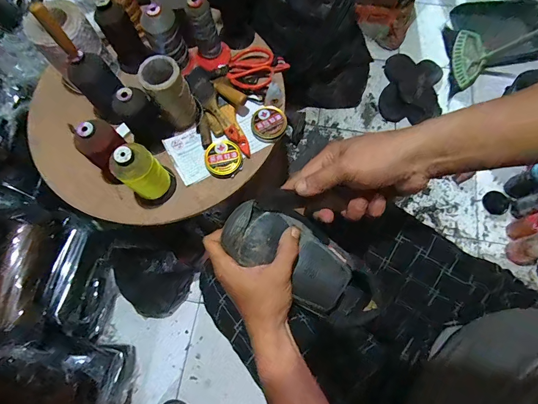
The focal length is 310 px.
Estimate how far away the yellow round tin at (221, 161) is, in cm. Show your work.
Edges: (224, 139), (224, 178)
Physical size ~ 7.7 cm
Size in the image = 178 - 139 = 39 px
Distance from the camera = focal length * physical size / size in the image = 310 * 7.7 / 39 = 61.2 cm
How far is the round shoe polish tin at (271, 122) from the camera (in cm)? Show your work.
Edges: (268, 105), (268, 142)
Physical size ~ 7.4 cm
Size in the image = 142 - 105 = 37 px
Distance from the camera = focal length * physical size / size in the image = 310 * 7.4 / 37 = 62.0 cm
